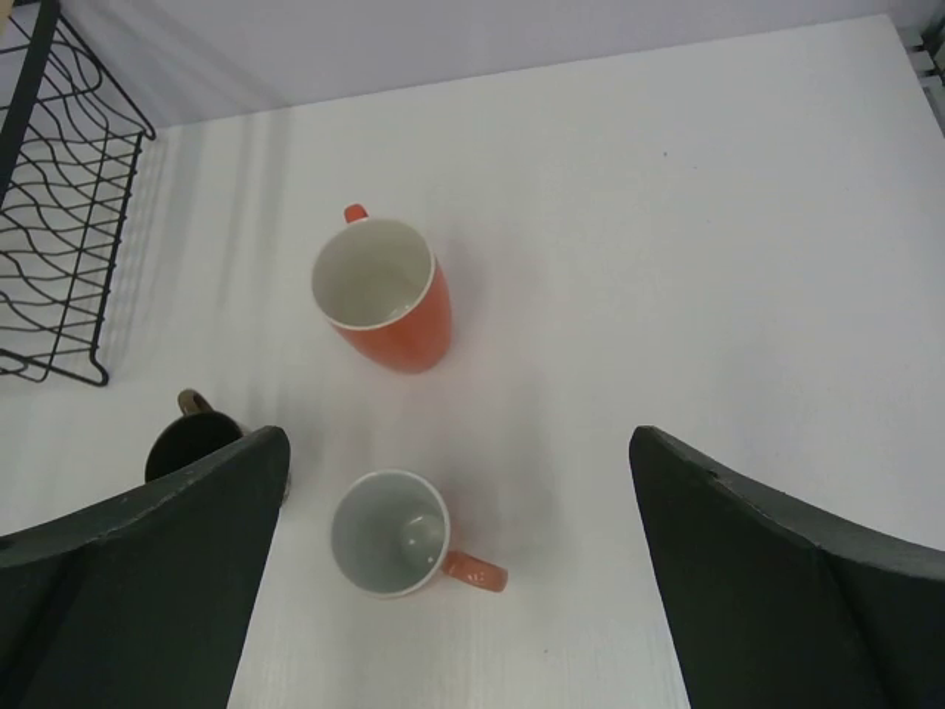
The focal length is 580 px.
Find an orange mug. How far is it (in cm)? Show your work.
Pixel: (387, 296)
Edge pixels: (321, 251), (451, 329)
Size in the image = sqrt((451 - 321)**2 + (329 - 251)**2) = 152 px
Physical size ~ 10.1 cm
Distance from the camera = focal length * physical size / size in the image = 580 * 10.1 / 152 = 38.5 cm
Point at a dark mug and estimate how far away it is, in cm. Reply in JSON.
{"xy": [189, 440], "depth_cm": 37.3}
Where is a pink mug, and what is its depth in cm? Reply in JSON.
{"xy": [392, 532], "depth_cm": 37.8}
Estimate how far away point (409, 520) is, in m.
0.390
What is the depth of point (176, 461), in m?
0.369
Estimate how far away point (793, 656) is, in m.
0.077
